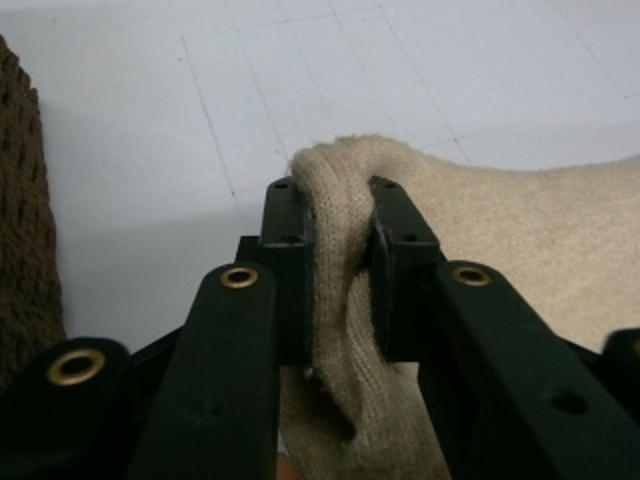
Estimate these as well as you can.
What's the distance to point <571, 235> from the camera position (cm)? 14.9cm from the camera.
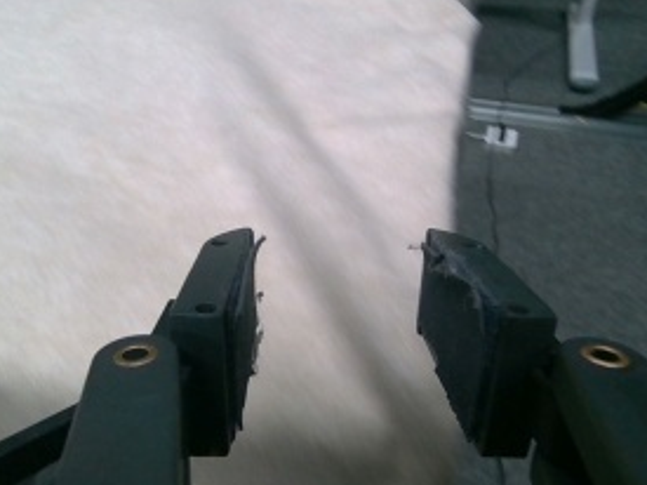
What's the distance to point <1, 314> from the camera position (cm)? 15.4cm from the camera.
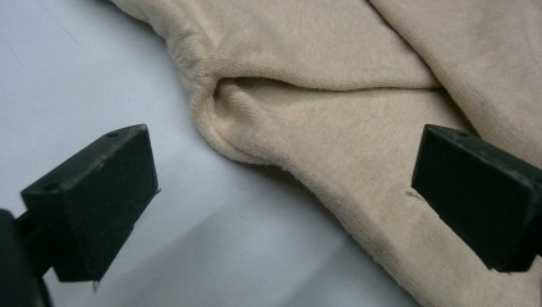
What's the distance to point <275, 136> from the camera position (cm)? 12.1cm from the camera.
